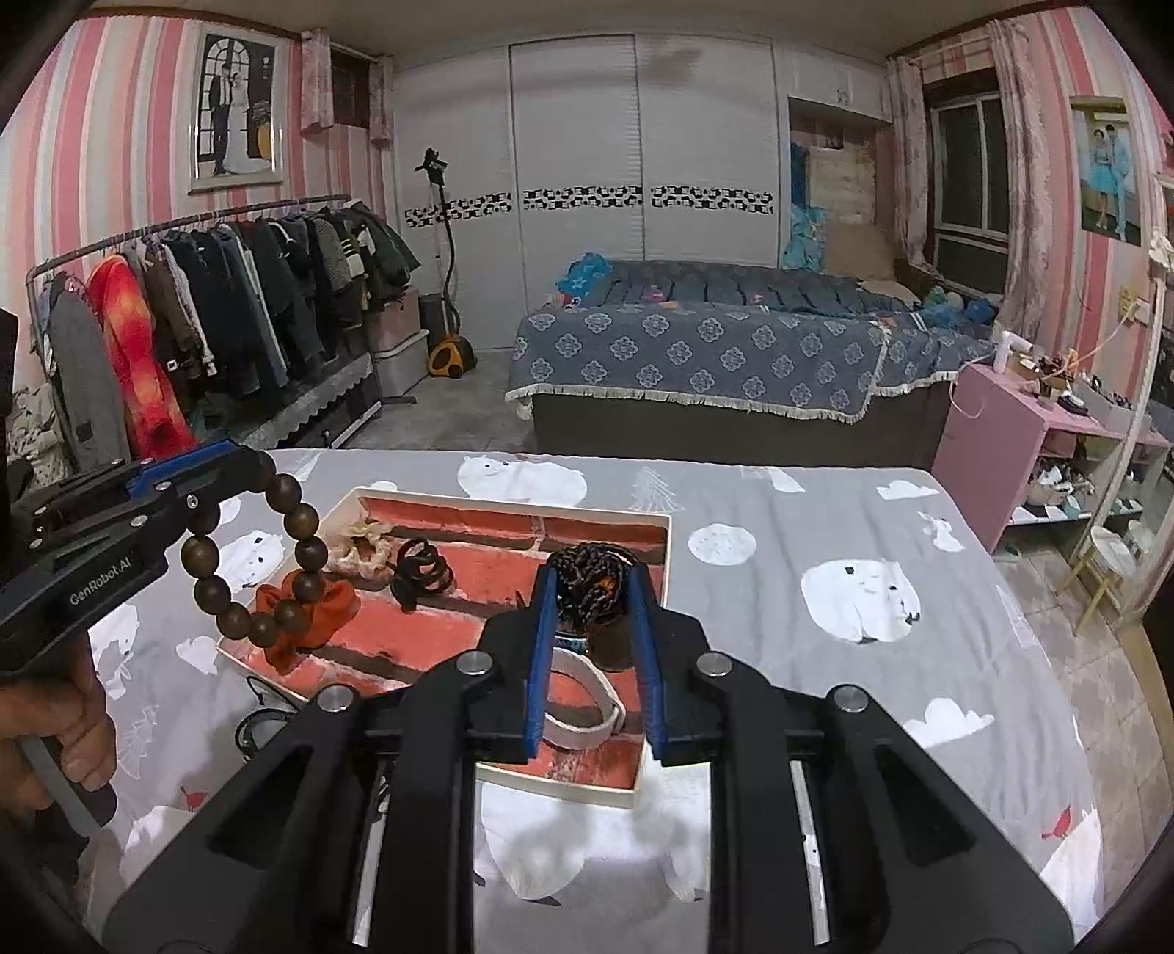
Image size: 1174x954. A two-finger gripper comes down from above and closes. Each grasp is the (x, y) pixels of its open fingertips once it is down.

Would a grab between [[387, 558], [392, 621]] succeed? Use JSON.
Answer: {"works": false, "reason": "slips"}

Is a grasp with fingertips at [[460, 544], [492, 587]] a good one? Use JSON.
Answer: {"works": false, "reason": "misses"}

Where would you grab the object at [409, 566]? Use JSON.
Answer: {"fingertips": [[375, 589], [462, 556]]}

